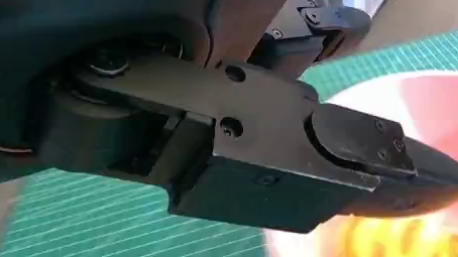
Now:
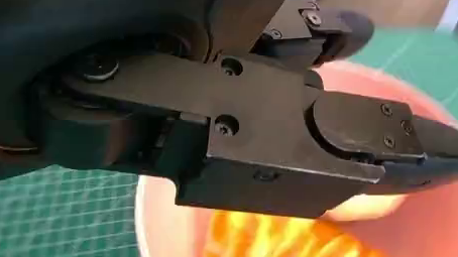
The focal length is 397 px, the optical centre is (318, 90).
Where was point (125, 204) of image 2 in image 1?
[248, 245]
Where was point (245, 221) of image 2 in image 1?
[373, 247]
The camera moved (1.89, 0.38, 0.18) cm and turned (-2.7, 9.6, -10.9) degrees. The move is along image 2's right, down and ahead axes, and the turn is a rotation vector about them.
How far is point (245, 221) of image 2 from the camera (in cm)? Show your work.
In image 1: (373, 247)
Lens distortion: small
Without the rotation = (373, 247) rotated by (2.7, -9.6, 10.9) degrees = (278, 227)
Parallax in x = 278 - 245 = 33 px
Pixels from centre = 278 - 318 = -40 px
Depth = (focal length * move right - pixels from centre * move ahead) / parallax = (397 * 1.89 - (-40) * 0.18) / 33 = (750.33 - (-7.2)) / 33 = 757.53 / 33 = 23.0 cm
